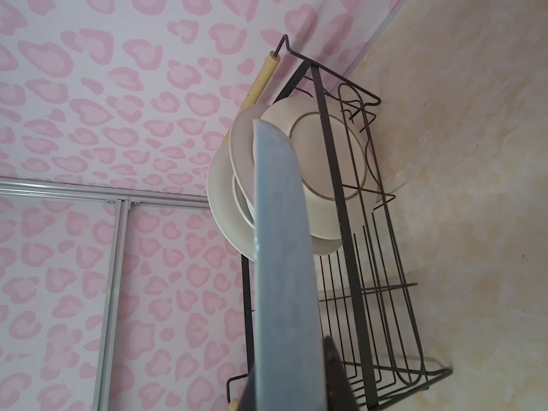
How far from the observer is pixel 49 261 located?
0.742 m

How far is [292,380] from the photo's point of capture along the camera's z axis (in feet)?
0.202

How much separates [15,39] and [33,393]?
66.8cm

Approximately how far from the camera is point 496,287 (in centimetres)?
28.1

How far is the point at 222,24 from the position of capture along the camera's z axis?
468 millimetres

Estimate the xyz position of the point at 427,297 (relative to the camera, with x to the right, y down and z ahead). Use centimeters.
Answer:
(21.0, 11.7, 35.2)

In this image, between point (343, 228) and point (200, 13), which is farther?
point (200, 13)

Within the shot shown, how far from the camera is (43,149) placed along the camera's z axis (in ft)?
2.246

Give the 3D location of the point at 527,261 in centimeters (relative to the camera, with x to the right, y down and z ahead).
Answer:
(26.1, 5.4, 25.7)

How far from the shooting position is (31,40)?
1.556 ft

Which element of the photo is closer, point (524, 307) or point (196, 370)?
point (524, 307)

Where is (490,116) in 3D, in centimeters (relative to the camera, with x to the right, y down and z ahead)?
(25.5, -9.8, 29.5)

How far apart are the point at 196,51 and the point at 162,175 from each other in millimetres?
419

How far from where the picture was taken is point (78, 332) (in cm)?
70.8

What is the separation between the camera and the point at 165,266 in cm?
85.3

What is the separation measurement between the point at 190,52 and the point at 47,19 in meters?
0.209

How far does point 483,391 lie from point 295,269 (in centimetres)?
36.3

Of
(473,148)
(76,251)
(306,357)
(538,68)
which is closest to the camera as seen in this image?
(306,357)

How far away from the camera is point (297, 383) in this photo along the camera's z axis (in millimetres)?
61

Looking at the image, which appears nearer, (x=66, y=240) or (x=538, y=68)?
(x=538, y=68)

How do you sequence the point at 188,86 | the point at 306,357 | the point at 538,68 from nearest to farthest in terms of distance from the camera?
the point at 306,357 < the point at 538,68 < the point at 188,86

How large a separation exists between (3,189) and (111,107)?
39.9 cm

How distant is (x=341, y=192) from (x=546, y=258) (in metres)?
0.208
